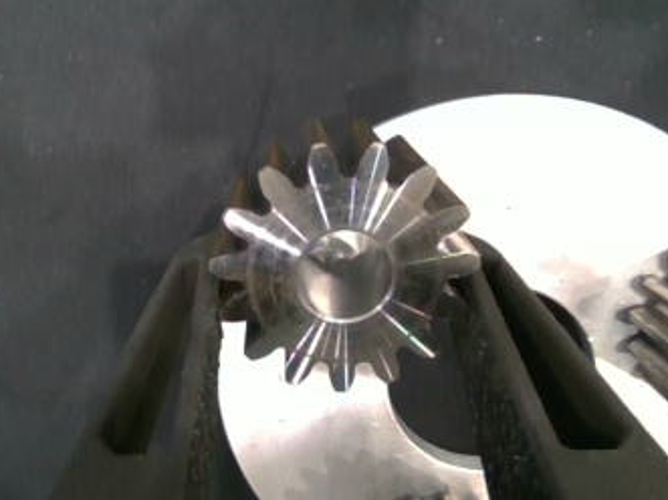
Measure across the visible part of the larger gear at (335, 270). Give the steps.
Real size ≈ 3.7 cm
Endpoints: (253, 312), (462, 207)
Apparent size = √((462 − 253)² + (312 − 207)²) = 234 px
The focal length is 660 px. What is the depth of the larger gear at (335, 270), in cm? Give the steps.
Depth = focal length × real size / apparent size = 660 × 3.7 / 234 = 10.4 cm
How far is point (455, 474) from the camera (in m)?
0.17
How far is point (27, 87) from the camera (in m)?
0.16
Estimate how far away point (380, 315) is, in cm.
10.5
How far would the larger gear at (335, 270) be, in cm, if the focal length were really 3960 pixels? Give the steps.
Depth = focal length × real size / apparent size = 3960 × 3.7 / 234 = 62.6 cm
